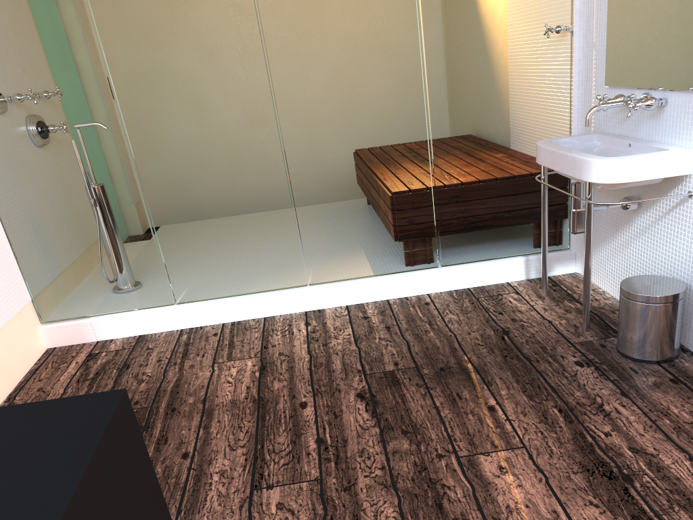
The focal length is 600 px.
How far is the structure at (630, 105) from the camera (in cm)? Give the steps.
Edges: (585, 117), (665, 98)
Physical size ≈ 30.8 cm
Size in pixels = √((665 − 585)² + (117 − 98)²) = 82 px
Distance from the camera = focal length × physical size ÷ size in pixels = 600 × 30.8 ÷ 82 = 225.4 cm
